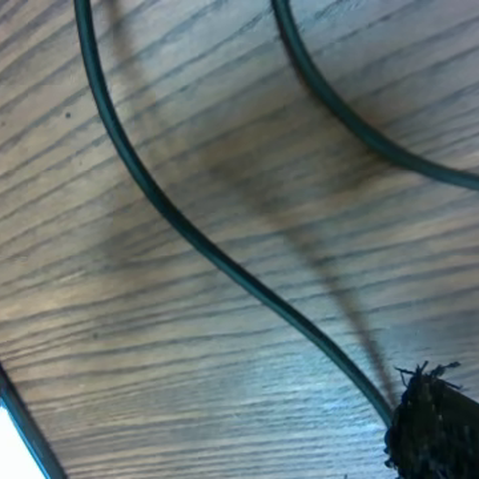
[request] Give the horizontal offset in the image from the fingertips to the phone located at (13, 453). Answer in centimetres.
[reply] Left: 8.4 cm.
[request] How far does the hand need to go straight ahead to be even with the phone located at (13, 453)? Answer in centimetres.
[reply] ~6.7 cm.
